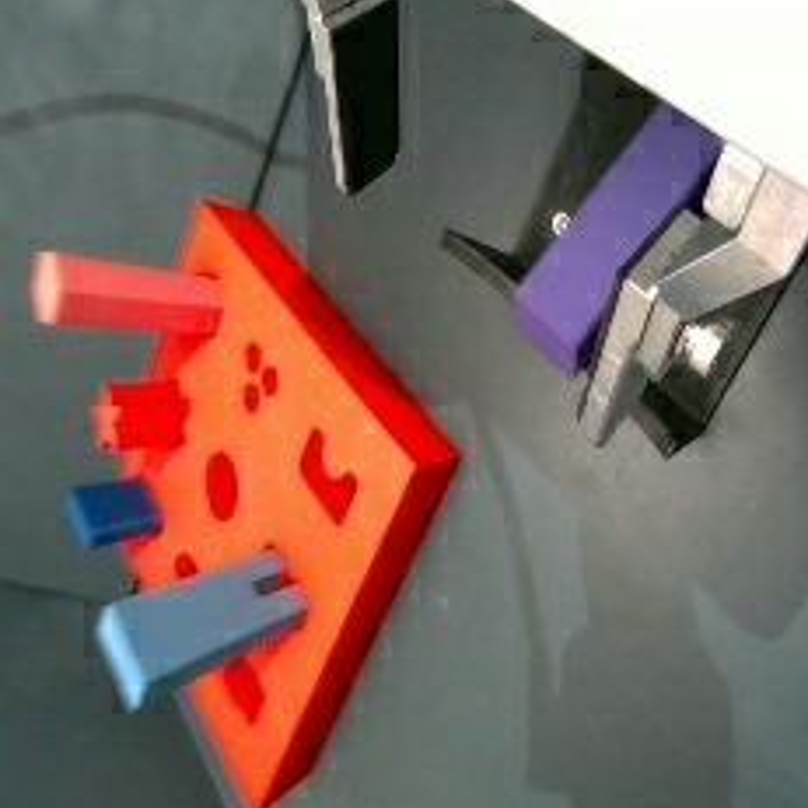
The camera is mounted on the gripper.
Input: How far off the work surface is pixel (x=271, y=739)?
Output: 50 mm
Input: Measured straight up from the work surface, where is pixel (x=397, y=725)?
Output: 0 mm
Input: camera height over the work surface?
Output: 286 mm
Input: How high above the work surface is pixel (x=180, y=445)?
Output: 50 mm
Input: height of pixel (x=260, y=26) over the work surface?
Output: 30 mm
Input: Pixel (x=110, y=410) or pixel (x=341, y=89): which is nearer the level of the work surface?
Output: Pixel (x=110, y=410)
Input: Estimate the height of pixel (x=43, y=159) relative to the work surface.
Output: 111 mm
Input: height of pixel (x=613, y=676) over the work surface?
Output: 0 mm
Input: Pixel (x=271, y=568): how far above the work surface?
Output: 57 mm
